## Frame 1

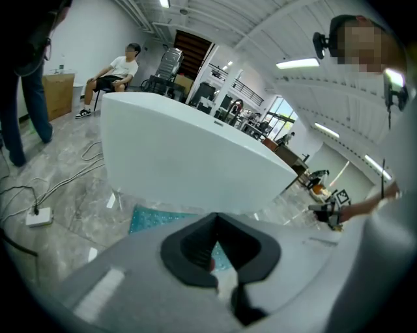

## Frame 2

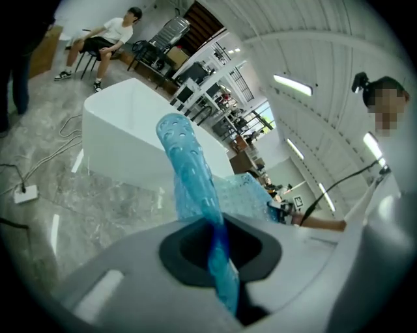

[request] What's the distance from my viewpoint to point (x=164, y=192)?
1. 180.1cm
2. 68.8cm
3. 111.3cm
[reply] 3. 111.3cm
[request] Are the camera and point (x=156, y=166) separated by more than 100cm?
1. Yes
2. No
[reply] 2. No
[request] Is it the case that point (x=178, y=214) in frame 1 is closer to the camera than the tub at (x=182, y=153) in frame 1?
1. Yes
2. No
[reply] 2. No
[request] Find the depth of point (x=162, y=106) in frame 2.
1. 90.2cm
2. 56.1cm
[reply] 1. 90.2cm
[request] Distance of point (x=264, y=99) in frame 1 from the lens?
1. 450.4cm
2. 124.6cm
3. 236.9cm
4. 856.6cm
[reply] 4. 856.6cm
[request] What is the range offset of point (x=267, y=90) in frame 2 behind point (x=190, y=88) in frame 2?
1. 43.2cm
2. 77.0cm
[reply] 2. 77.0cm
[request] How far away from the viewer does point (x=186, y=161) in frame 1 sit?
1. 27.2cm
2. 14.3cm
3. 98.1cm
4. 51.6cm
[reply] 4. 51.6cm
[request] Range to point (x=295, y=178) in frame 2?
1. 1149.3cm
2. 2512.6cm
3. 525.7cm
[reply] 3. 525.7cm
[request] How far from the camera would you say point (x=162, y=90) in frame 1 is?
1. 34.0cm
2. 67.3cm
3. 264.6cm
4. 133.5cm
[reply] 3. 264.6cm
